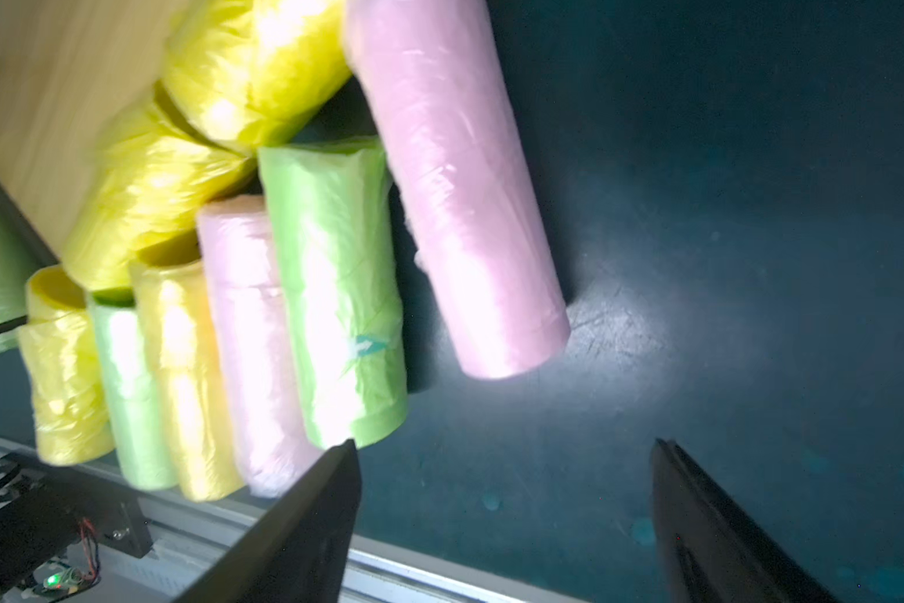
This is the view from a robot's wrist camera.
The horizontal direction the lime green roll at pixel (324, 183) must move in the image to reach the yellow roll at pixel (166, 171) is left.
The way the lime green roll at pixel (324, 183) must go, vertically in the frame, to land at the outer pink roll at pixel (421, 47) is up.
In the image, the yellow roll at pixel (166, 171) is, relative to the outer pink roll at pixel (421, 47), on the left.
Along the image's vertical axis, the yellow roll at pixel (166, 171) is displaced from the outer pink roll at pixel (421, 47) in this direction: down.
